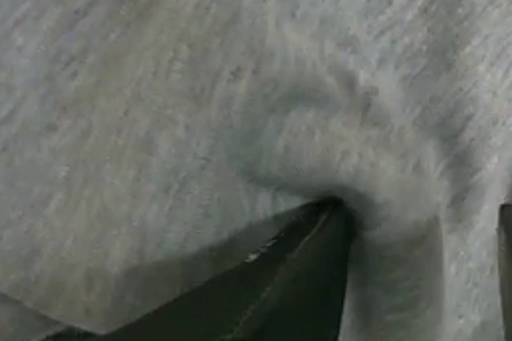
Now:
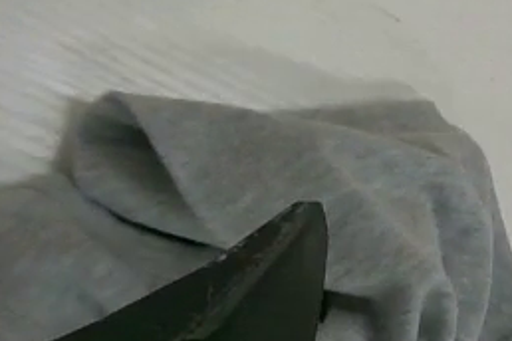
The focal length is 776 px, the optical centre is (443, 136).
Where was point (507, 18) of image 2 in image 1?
out of view
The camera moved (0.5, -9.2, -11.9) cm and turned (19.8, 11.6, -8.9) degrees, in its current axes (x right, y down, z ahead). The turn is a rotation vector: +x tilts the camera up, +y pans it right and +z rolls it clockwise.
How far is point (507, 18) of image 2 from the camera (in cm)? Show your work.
Match in image 1: out of view, so can't triangulate
Depth by eye ≈ 34.5 cm
